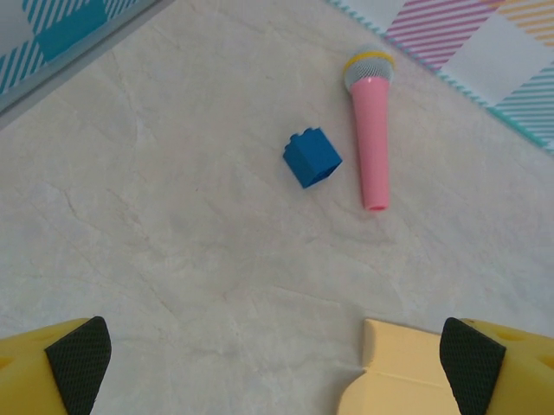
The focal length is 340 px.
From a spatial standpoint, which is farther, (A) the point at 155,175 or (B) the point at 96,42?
(B) the point at 96,42

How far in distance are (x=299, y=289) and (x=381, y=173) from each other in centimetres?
13.2

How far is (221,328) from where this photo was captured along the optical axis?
0.840 ft

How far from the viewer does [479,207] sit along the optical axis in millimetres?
365

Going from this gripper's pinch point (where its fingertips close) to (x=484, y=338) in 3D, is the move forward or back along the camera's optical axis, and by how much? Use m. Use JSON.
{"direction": "back", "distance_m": 0.018}

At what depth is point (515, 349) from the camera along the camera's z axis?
0.069m

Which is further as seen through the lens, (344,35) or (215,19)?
(344,35)

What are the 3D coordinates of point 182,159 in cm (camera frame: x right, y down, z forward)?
(-7.9, -4.3, 29.9)

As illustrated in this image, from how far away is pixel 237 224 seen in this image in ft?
0.950

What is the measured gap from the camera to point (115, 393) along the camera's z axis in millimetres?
224

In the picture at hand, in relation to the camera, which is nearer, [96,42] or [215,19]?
[96,42]

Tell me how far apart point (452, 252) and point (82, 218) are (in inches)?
13.18

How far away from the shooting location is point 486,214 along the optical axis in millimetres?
364

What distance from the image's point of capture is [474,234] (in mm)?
350

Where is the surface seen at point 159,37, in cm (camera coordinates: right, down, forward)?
(-11.4, -17.3, 34.1)

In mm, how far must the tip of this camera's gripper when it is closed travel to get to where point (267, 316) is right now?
182

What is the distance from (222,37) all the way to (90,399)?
361 mm

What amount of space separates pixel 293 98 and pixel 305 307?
210 millimetres

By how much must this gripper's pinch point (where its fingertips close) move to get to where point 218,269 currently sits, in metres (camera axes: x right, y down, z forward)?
(-0.044, 0.013, 0.179)

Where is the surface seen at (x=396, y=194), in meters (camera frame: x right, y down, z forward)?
(0.126, -0.014, 0.343)

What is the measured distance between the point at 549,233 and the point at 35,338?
0.473 metres

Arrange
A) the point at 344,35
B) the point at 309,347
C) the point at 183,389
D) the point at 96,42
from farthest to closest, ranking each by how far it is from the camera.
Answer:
the point at 344,35, the point at 96,42, the point at 309,347, the point at 183,389

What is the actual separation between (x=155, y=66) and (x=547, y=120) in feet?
1.552

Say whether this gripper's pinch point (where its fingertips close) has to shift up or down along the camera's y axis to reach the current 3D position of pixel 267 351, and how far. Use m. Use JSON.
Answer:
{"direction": "down", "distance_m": 0.074}

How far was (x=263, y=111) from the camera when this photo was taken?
339mm

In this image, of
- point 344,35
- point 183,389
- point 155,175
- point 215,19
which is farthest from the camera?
point 344,35

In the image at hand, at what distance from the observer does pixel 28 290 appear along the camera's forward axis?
0.766 feet
